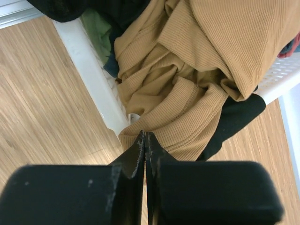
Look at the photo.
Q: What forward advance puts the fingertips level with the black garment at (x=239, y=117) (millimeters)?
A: 44 mm.
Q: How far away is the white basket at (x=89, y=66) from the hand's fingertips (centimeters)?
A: The gap is 7.1 cm.
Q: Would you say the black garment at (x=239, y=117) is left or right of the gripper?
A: Hmm, right.
